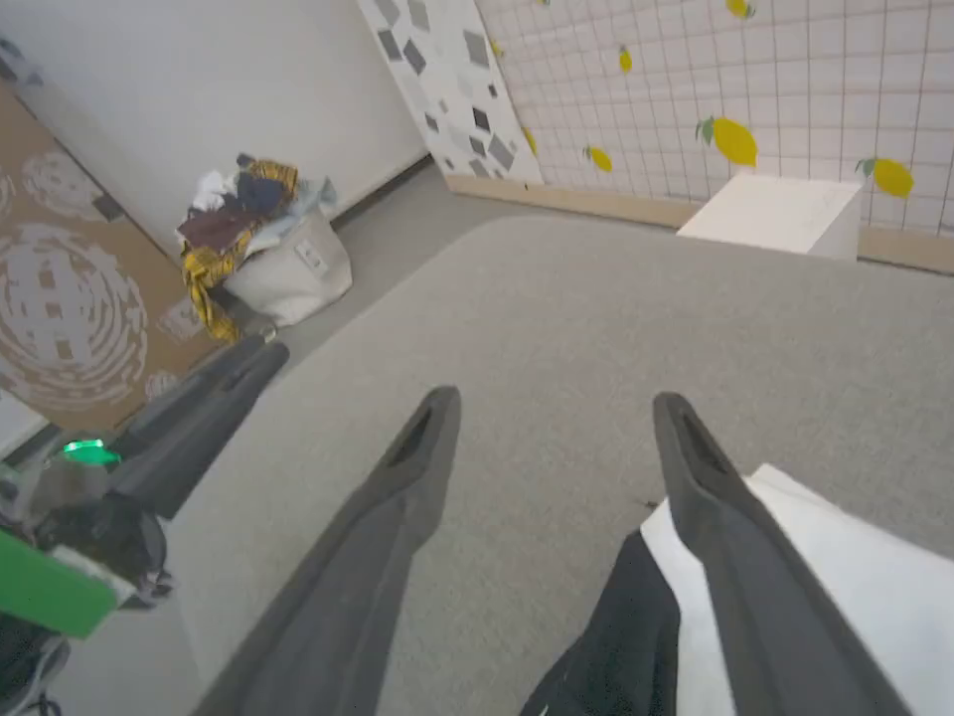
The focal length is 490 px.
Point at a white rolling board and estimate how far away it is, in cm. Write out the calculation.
Position in the image: (772, 212)
Edge pixels: (709, 201), (857, 222)
Apparent size = sqrt((857 - 709)^2 + (222 - 201)^2) = 149 px
True size: about 23.3 cm
Depth = focal length * true size / apparent size = 490 * 23.3 / 149 = 76.6 cm
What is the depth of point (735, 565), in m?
0.070
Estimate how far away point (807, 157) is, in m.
0.793
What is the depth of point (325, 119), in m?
1.792
